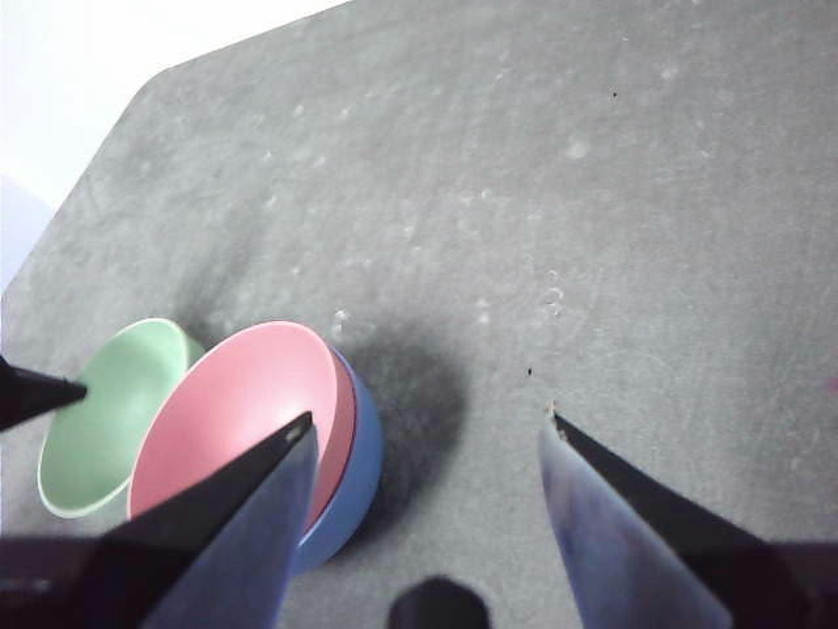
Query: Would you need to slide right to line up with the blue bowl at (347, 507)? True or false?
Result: false
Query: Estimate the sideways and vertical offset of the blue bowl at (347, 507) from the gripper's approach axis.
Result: left by 4.4 centimeters and down by 13.8 centimeters
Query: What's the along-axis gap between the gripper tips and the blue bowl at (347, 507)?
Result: roughly 15.1 centimeters
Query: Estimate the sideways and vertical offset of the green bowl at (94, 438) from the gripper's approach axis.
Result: left by 26.3 centimeters and down by 18.8 centimeters
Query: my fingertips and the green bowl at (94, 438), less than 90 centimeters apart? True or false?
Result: true
